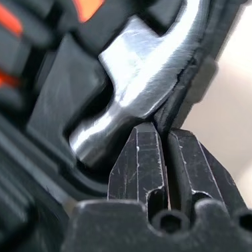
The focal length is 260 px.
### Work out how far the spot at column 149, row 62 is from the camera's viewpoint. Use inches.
3.8 in.

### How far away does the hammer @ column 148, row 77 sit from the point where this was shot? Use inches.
3.8 in.

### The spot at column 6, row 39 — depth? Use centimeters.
14.7 cm.

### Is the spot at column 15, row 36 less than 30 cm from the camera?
Yes.

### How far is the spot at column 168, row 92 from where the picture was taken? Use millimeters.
97 mm.

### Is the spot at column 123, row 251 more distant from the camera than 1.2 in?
Yes.

